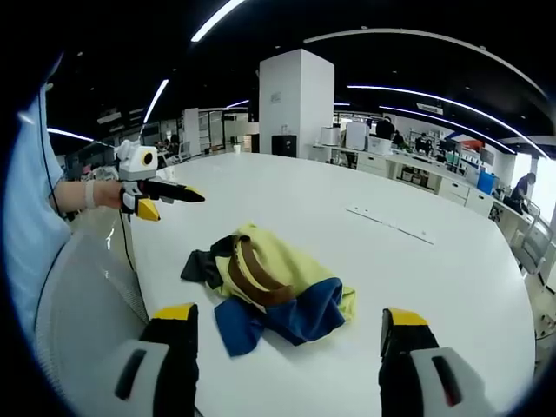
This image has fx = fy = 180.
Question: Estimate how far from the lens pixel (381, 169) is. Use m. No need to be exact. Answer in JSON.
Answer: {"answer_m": 2.05}

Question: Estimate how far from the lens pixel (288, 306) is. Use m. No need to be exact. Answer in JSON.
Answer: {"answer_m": 0.19}

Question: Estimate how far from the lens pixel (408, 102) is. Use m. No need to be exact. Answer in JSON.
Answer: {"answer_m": 3.98}

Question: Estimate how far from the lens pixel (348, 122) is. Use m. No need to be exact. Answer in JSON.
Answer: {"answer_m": 2.12}

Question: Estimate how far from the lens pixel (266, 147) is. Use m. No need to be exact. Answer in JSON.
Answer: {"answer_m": 3.14}

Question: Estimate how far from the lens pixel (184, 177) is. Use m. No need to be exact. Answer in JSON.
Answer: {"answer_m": 0.92}

